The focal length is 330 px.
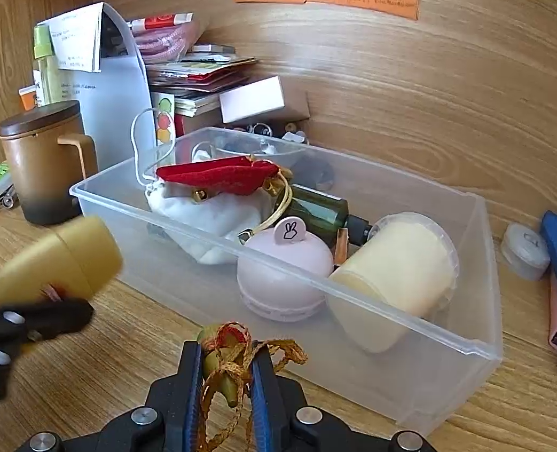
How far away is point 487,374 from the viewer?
0.329 ft

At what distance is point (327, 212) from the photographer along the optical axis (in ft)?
0.822

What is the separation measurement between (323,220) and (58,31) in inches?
13.91

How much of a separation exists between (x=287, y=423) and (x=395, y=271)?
4.51 inches

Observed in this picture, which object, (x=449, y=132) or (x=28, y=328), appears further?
(x=449, y=132)

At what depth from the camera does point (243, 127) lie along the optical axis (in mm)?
346

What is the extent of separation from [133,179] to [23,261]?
128mm

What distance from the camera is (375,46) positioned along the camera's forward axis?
0.306m

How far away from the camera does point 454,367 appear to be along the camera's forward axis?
108mm

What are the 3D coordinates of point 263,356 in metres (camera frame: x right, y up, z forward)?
(-0.004, -0.043, 0.104)

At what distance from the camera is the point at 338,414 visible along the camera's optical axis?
15.2 cm

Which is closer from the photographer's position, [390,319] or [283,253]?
[390,319]

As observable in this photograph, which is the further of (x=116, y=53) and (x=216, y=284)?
(x=116, y=53)

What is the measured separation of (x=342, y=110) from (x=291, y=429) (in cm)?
34.5

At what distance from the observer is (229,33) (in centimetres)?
36.0

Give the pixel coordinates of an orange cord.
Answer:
(227, 365)

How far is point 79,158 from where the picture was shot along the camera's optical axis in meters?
0.271

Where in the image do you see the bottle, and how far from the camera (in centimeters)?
(49, 269), 12.6 centimeters

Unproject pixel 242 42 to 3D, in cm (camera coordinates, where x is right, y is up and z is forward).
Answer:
(-3.4, 22.7, 36.1)

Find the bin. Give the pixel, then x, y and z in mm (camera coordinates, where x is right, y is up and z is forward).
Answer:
(467, 345), at (73, -41, 105)
